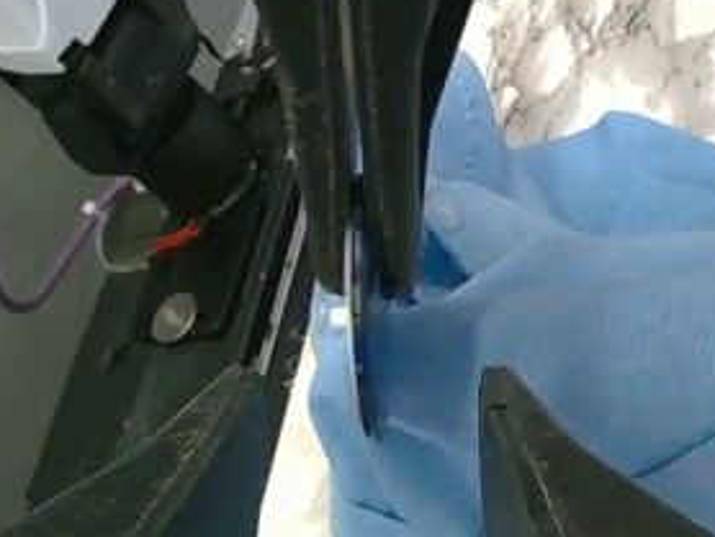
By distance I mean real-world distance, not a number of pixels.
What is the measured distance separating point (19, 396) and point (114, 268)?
0.302 ft

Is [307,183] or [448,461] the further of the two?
[448,461]

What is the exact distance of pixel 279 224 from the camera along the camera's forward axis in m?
0.546

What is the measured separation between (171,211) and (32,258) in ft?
0.465

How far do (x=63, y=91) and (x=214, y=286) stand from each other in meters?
0.128

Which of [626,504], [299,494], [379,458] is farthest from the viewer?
[299,494]

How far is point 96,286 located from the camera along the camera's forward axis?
60.8 centimetres

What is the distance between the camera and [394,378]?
0.542 ft

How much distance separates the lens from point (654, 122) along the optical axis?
422 millimetres

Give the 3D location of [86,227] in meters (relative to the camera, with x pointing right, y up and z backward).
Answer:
(-0.168, 0.026, -0.636)

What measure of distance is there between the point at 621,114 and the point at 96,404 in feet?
1.026

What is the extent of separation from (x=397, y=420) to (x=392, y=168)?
44mm

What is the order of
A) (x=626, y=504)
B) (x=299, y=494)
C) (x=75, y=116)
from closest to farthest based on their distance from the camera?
(x=626, y=504) < (x=299, y=494) < (x=75, y=116)

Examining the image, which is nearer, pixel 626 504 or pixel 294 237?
pixel 626 504

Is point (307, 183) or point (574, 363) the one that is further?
point (574, 363)

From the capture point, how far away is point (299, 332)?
0.497 metres

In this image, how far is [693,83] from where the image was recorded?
435 millimetres

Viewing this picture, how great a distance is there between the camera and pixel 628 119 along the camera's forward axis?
0.428m

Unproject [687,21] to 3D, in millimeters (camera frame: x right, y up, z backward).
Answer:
(152, 113, -455)

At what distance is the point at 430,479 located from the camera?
0.171 metres

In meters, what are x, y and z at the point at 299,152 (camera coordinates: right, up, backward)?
(-0.008, 0.016, -0.144)

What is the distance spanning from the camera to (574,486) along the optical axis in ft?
0.315
